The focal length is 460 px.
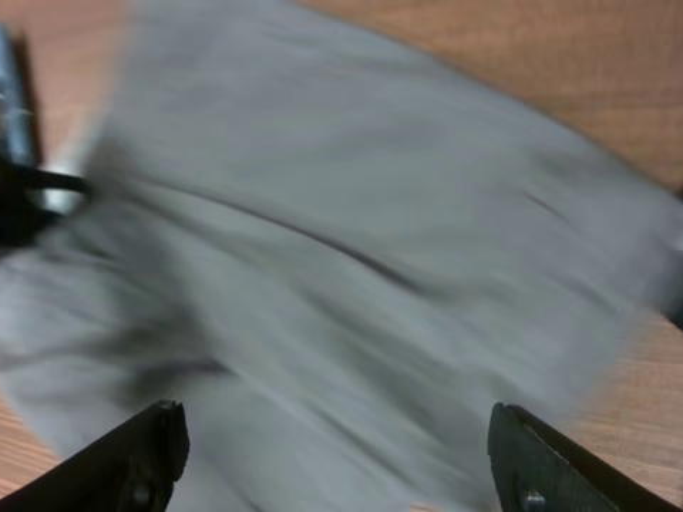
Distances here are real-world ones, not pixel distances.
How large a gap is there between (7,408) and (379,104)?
497 mm

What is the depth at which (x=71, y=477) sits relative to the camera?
0.198 ft

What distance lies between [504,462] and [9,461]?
0.581 meters

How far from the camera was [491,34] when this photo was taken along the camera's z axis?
34.8 cm

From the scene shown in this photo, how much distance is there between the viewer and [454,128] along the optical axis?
0.354 metres

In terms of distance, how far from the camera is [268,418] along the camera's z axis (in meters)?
0.392

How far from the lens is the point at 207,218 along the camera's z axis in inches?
16.53

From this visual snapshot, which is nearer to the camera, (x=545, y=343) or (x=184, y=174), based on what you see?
(x=545, y=343)

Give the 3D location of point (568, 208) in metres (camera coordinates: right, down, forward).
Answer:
(0.161, -0.034, 0.327)

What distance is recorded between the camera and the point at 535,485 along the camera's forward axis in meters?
0.076

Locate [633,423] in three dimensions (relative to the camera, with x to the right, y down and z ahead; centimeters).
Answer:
(19.6, 11.2, 30.9)

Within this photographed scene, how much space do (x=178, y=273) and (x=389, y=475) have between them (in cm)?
25.3

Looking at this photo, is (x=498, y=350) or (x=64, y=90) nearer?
(x=498, y=350)

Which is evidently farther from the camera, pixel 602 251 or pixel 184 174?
pixel 184 174

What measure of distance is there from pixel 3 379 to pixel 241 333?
0.983 feet

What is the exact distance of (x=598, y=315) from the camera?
318mm

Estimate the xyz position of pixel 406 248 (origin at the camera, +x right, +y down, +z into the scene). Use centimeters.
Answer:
(5.1, -0.6, 36.2)

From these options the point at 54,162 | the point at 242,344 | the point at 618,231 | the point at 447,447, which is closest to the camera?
the point at 618,231

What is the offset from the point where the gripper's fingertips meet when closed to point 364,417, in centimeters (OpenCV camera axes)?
(2.0, 9.4, 27.2)

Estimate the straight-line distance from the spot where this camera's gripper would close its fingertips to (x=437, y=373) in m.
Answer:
0.272

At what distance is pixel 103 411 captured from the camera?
44.8cm

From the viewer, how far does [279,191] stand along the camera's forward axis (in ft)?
1.306

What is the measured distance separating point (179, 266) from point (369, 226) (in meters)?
0.184

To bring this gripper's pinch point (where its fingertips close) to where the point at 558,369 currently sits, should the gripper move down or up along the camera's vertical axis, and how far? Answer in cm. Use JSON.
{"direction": "down", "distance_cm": 4.5}

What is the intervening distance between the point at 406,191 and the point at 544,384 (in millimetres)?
174

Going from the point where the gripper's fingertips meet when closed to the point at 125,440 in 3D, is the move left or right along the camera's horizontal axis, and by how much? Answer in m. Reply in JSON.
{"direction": "left", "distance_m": 0.033}

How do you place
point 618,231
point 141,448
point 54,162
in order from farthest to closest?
point 54,162 > point 618,231 > point 141,448
